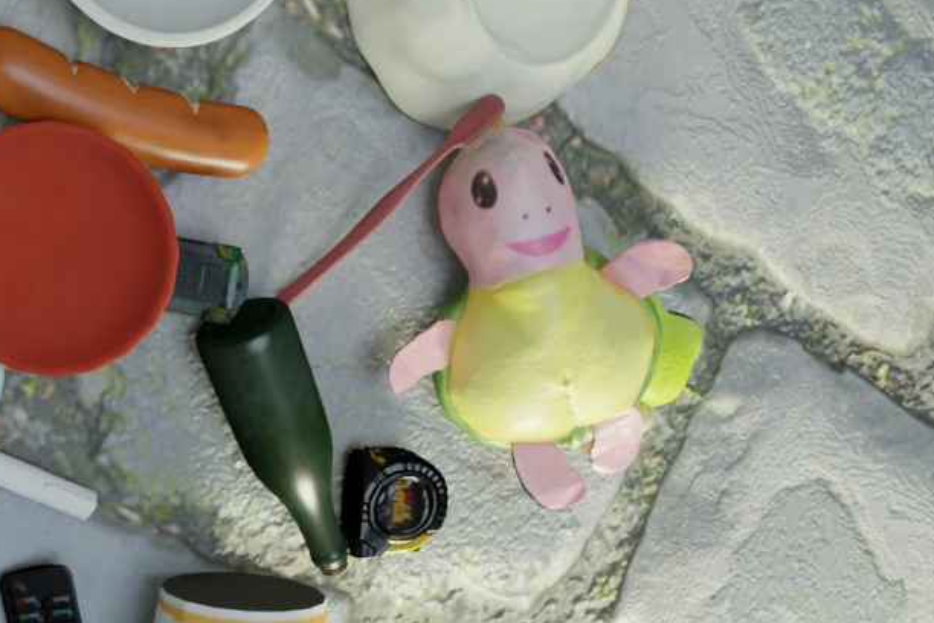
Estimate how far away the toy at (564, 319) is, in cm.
83.8
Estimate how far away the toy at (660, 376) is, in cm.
91.2
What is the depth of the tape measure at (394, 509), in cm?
85.6
